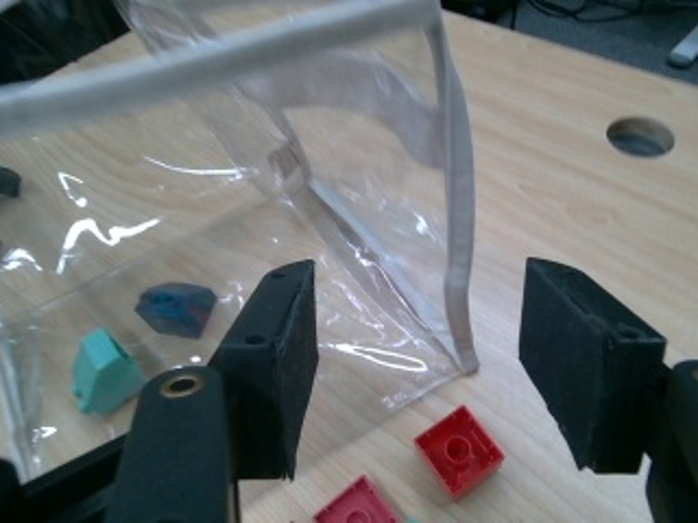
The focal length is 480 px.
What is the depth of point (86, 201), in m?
0.39
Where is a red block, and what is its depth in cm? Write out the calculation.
Pixel: (463, 456)
Edges: (438, 424), (480, 480)
Apparent size = sqrt((480 - 438)^2 + (480 - 424)^2) = 70 px
Real size: about 3.1 cm
Depth = focal length * real size / apparent size = 480 * 3.1 / 70 = 21.3 cm
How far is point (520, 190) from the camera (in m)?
0.35
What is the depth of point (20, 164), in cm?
43.0
